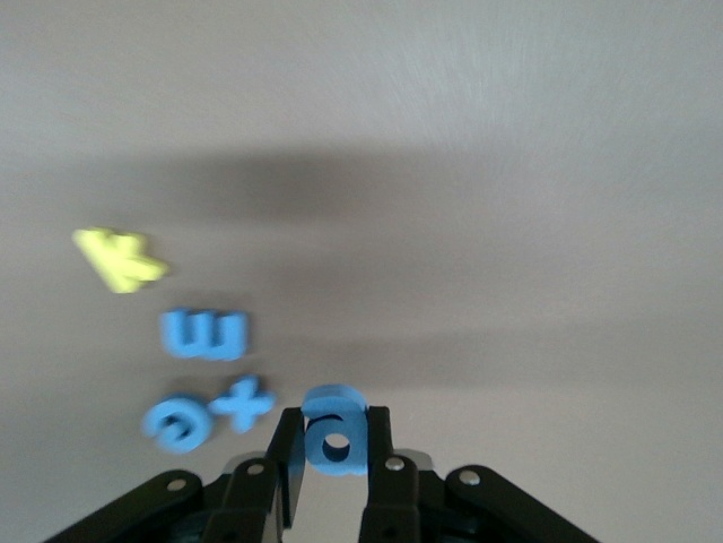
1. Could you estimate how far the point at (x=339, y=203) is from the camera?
Approximately 19.6 centimeters.
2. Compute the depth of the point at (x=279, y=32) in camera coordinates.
Approximately 17.6 centimeters.
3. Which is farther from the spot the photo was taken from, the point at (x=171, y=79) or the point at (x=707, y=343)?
The point at (x=707, y=343).
